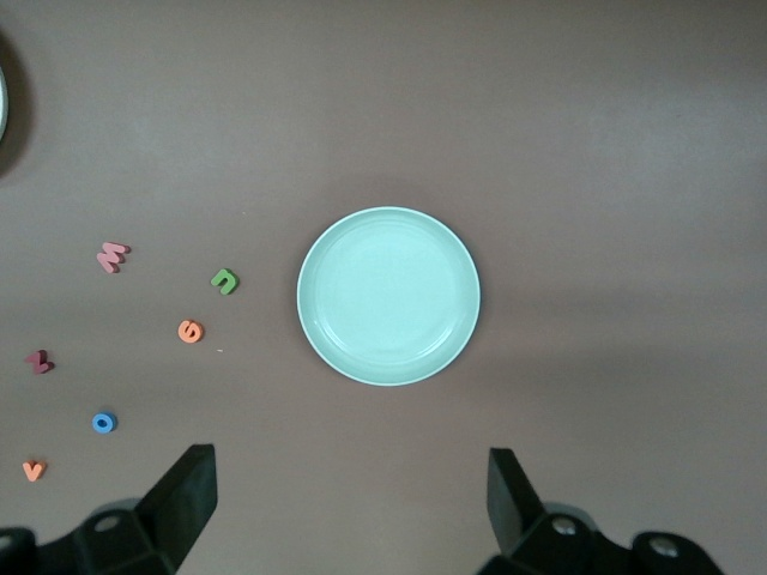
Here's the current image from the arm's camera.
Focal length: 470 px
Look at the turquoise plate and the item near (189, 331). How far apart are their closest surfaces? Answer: around 5 inches
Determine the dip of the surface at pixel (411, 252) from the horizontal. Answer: around 3 degrees
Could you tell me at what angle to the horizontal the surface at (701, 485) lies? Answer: around 0 degrees
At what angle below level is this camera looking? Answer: around 80 degrees
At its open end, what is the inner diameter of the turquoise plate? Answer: around 7 inches
